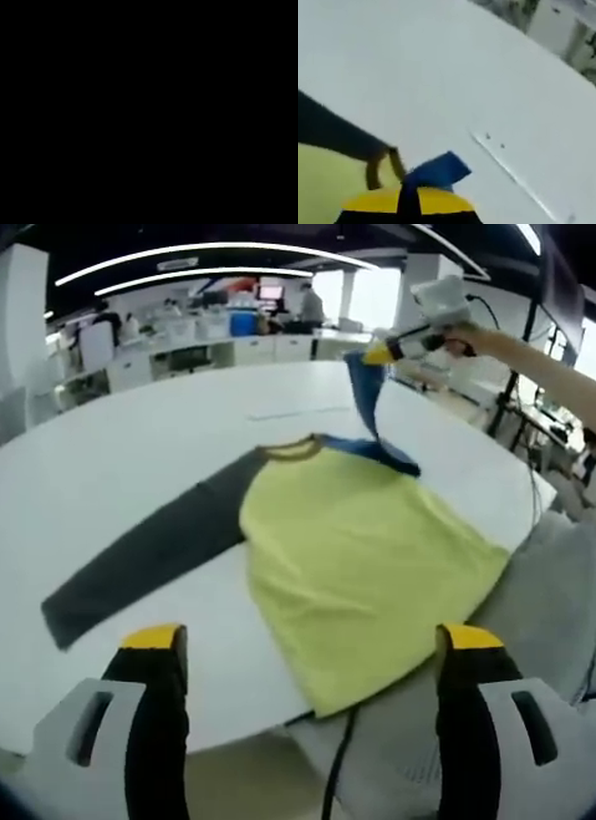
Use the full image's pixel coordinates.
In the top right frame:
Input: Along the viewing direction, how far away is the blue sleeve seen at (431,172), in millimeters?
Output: 131 mm
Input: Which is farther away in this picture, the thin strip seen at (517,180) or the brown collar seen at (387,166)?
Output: the thin strip
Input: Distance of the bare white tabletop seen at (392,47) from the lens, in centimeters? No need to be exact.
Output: 58 cm
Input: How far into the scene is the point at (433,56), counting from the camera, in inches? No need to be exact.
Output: 24 in
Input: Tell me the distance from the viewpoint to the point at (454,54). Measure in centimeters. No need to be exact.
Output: 64 cm
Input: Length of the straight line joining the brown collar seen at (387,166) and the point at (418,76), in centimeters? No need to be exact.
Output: 25 cm
